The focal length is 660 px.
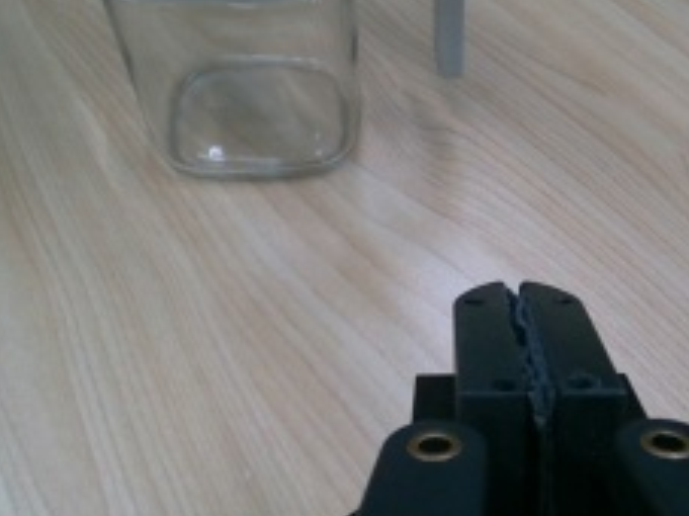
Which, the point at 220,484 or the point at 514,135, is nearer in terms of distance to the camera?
the point at 220,484

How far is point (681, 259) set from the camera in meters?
0.212

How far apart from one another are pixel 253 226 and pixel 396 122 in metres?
0.073

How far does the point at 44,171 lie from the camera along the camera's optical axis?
0.250 m

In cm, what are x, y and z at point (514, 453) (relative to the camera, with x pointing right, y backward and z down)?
(2.0, -7.5, 2.3)

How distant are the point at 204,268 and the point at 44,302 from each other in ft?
0.153

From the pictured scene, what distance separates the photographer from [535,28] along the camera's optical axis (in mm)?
301

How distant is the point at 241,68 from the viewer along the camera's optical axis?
0.702 feet

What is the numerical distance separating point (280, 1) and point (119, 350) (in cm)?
10.9

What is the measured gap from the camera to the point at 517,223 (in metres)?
0.226

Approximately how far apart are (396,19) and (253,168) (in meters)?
0.115

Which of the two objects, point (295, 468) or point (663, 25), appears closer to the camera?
point (295, 468)

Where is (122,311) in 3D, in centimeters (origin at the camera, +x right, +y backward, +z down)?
(-6.5, -21.0, 1.6)

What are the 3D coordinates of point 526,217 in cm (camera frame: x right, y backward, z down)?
(6.4, -22.7, -1.5)

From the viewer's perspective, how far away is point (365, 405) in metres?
0.185

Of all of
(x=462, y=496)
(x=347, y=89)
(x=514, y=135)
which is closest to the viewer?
(x=462, y=496)

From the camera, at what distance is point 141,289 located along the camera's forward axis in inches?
8.47

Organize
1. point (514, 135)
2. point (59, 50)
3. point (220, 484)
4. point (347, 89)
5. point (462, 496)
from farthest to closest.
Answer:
point (59, 50) > point (514, 135) > point (347, 89) > point (220, 484) > point (462, 496)

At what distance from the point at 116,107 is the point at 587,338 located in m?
0.230

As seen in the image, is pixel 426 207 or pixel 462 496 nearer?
pixel 462 496

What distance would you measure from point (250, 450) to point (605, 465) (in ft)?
0.415

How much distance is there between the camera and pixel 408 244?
222 mm

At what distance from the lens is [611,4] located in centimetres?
31.4
